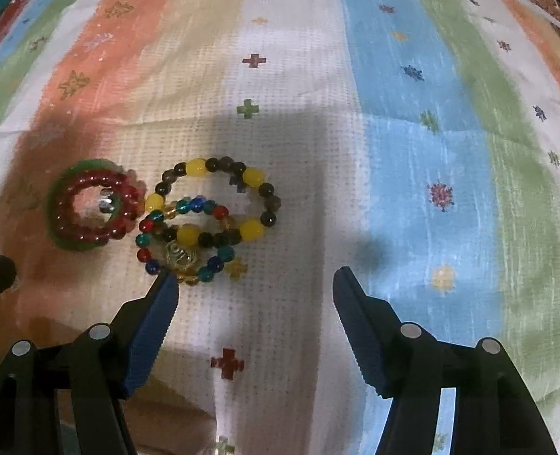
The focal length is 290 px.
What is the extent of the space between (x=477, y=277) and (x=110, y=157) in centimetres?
28.4

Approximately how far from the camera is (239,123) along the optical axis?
0.652ft

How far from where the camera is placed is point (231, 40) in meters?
0.23

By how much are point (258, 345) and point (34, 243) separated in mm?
185

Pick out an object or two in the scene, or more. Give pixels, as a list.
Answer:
- mixed bracelet (185, 244)
- yellow bracelet (214, 201)

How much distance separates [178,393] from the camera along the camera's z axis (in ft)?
0.50

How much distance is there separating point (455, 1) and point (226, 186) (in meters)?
0.42

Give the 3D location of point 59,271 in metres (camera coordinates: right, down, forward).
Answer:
(-0.158, 0.036, 0.166)

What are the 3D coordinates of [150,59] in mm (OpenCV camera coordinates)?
(-121, -156, 222)

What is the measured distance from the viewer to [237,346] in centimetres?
16.0

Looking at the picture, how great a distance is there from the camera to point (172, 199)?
0.604ft

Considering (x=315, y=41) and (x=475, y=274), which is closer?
(x=475, y=274)

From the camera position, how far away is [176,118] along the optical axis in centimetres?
20.2

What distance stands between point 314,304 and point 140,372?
4.43 inches

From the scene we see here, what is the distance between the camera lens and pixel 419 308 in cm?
16.4

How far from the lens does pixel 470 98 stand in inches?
8.25

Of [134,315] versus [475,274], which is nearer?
[134,315]

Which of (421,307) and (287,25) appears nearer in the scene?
(421,307)
